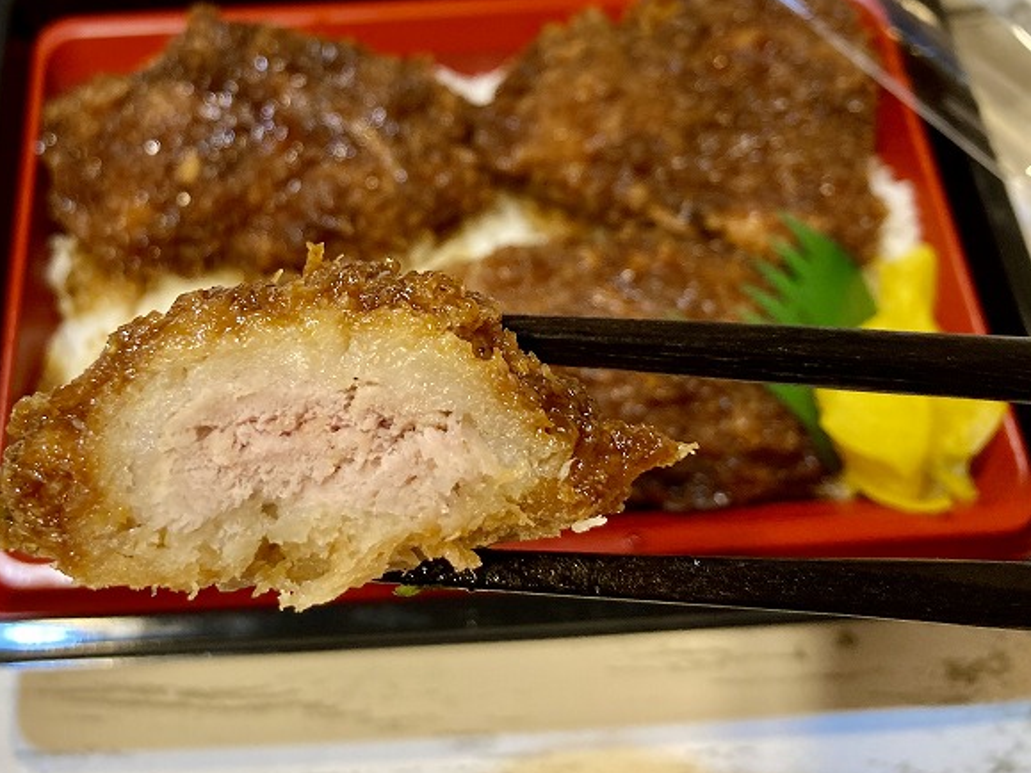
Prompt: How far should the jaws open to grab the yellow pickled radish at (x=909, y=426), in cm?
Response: 3.7 centimetres

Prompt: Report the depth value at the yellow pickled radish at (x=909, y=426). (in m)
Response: 0.200 metres

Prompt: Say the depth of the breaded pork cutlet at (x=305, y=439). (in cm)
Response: 15.8 centimetres

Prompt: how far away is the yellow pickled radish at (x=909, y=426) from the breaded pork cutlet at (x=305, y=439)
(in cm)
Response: 9.4 centimetres

